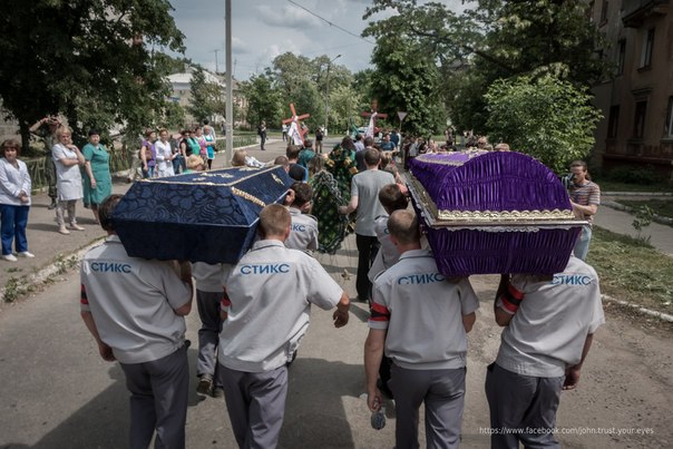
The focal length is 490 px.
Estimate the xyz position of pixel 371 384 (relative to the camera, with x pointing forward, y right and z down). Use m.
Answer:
(2.86, 0.20, 0.93)

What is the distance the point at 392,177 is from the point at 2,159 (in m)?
5.63

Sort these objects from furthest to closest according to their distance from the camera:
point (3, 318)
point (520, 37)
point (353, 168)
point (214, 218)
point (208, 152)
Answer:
1. point (520, 37)
2. point (208, 152)
3. point (353, 168)
4. point (3, 318)
5. point (214, 218)

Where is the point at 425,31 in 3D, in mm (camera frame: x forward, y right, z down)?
(22156, 3992, -8687)

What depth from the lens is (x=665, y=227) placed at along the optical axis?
39.0 feet

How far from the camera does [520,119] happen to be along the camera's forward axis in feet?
31.0

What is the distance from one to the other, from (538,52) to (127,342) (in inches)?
850

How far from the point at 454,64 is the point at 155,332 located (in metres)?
24.3

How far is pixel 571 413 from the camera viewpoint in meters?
4.15

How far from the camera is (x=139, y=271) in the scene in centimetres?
282

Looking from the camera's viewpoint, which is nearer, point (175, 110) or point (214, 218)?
point (214, 218)

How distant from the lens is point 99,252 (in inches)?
113

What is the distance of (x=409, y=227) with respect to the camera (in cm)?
295

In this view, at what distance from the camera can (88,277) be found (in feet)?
9.34

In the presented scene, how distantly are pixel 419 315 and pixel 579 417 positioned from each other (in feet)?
7.76

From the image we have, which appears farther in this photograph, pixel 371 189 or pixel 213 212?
pixel 371 189

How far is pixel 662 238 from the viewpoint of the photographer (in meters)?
10.6

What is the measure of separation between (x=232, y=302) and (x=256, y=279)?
0.76 feet

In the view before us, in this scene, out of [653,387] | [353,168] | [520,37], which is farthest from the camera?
[520,37]

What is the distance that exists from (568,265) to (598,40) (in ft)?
72.5

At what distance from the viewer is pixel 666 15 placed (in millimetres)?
18750

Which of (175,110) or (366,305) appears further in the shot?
(175,110)

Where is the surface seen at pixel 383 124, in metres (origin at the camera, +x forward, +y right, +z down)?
(40.31, 3.88, -8.22)
